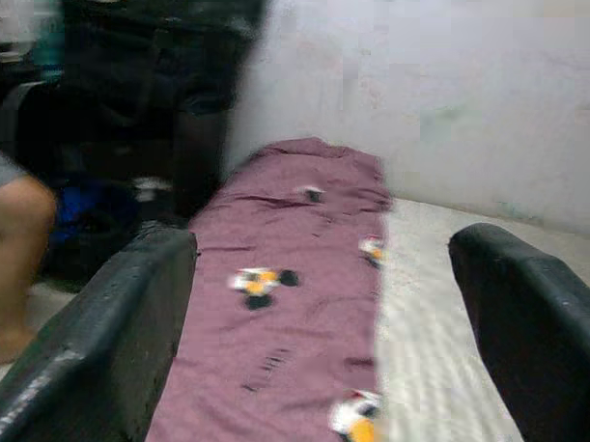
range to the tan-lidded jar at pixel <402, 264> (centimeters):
Not visible
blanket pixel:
<287, 316>
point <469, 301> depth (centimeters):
9.5
